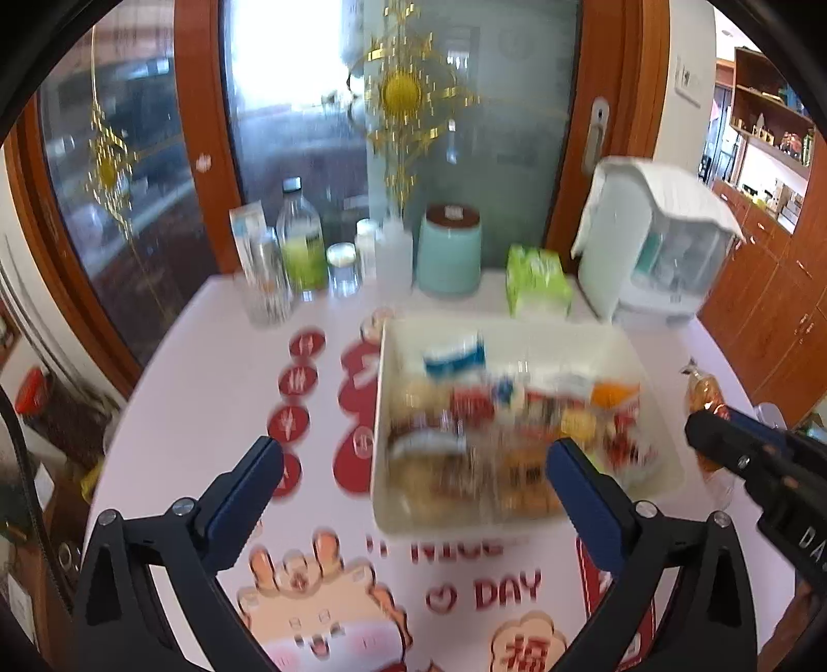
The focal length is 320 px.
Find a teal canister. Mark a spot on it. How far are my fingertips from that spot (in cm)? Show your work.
Where the fingertips would meet: at (410, 433), depth: about 13.1 cm
Teal canister: at (448, 248), depth: about 46.5 cm
Forward = object depth - fingertip depth = 46.5 - 13.1 = 33.4 cm
Right of the fingertips: about 5.7 cm
Down from the fingertips: about -19.0 cm
Distance = sqrt(forward^2 + right^2 + down^2) = sqrt(33.4^2 + 5.7^2 + (-19.0)^2) = 38.8 cm
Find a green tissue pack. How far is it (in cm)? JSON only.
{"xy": [538, 279], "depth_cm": 45.9}
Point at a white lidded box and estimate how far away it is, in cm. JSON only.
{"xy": [662, 243], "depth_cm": 37.9}
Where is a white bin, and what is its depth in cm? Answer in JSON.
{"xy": [384, 413], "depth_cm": 29.7}
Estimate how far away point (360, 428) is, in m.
0.361
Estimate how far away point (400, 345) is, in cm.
38.9
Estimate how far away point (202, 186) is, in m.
0.435
